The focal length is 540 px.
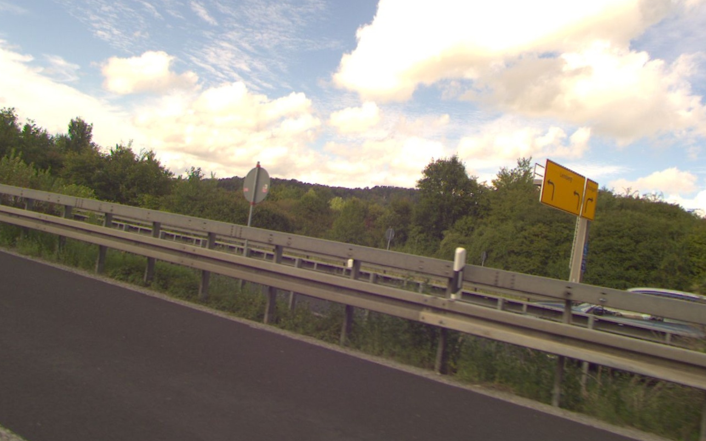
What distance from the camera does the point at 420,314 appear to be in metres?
6.12

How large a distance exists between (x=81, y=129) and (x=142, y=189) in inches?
1600

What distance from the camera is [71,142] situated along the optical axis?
75.7 meters

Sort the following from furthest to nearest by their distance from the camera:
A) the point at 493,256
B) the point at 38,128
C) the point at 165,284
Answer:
the point at 38,128 → the point at 493,256 → the point at 165,284

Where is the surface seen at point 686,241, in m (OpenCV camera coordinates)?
(22.90, 1.37, 37.07)

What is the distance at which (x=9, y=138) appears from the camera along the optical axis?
69.7 m

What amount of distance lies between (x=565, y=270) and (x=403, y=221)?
21.2m

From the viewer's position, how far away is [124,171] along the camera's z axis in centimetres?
4053

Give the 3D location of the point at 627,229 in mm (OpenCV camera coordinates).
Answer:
(19484, 619, 38362)

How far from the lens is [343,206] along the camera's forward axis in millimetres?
60551

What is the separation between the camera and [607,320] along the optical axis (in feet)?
25.8

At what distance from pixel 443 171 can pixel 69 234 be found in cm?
4592

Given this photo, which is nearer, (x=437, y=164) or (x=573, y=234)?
(x=573, y=234)

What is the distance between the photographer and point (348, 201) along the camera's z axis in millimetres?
61060

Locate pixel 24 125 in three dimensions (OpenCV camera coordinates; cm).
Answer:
(-4134, -1148, 6799)

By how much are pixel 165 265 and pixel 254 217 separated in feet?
72.8

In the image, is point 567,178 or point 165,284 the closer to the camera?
point 165,284

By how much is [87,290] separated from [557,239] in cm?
4099

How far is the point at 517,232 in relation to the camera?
1765 inches

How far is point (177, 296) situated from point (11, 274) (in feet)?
7.53

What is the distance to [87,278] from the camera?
869cm

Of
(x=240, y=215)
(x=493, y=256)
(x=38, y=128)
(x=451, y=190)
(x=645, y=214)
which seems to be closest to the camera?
(x=240, y=215)

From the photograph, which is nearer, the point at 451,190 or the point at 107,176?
the point at 107,176
